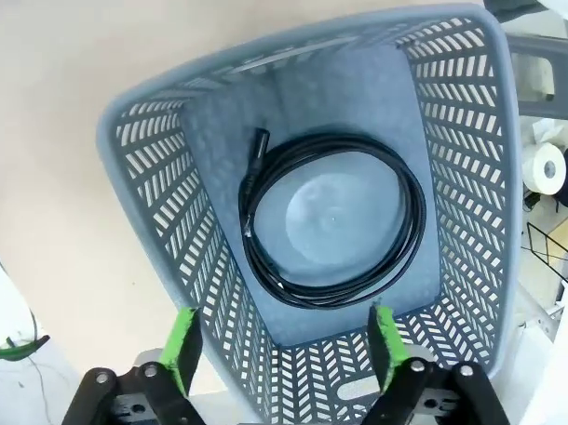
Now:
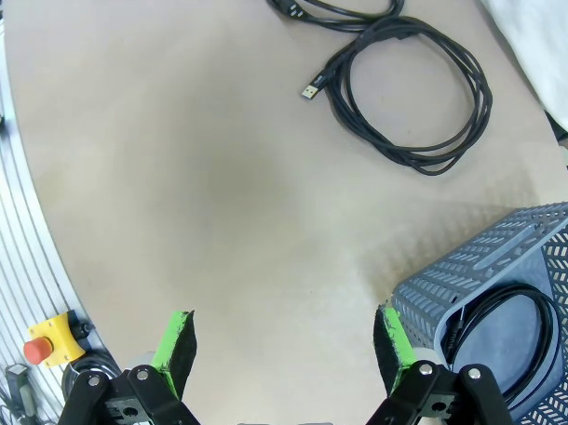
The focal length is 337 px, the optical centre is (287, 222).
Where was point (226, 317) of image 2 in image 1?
[26, 123]
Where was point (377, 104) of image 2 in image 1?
out of view
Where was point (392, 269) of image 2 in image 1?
hidden
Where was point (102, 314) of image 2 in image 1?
out of view
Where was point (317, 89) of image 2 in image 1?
out of view
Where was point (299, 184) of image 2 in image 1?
out of view
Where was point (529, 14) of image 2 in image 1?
out of view
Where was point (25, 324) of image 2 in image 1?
out of view
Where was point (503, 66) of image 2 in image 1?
out of view
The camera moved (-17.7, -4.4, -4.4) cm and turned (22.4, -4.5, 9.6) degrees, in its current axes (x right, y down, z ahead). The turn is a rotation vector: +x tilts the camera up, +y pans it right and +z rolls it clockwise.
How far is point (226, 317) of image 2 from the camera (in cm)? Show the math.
Match in image 1: (26, 123)
Lens distortion: too large to triangulate
Depth ≈ 32.0 cm
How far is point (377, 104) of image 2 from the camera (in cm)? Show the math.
Match in image 1: out of view, so can't triangulate
Depth ≈ 31.6 cm
